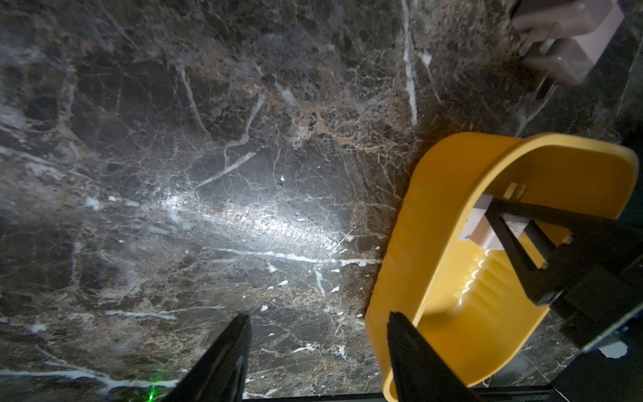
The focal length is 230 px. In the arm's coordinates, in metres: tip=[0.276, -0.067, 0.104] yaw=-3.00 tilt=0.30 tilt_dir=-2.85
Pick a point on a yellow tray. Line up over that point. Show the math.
Yellow tray: at (452, 285)
Spot straight below the gripper: (282, 216)
Gap right in the image: about 0.193 m
Gap up in the image: about -0.114 m
Image right, in the arm's axes = (cos(yaw), sin(yaw)) = (cos(-3.00), sin(-3.00)) = (-0.990, -0.141)
Image up, in the arm's axes = (-sin(yaw), cos(yaw)) = (0.141, -0.990)
Move = gap right * image right + gap up * image up = 0.193 * (-0.990, -0.141) + (-0.114) * (0.141, -0.990) = (-0.207, 0.086) m
Target = tip + move = (0.276, -0.067) + (-0.207, 0.086) = (0.069, 0.019) m
Length of the move = sqrt((-0.207)^2 + 0.086^2) = 0.224 m
Already lined up (within 0.02 m)? 0.224 >= 0.02, so no
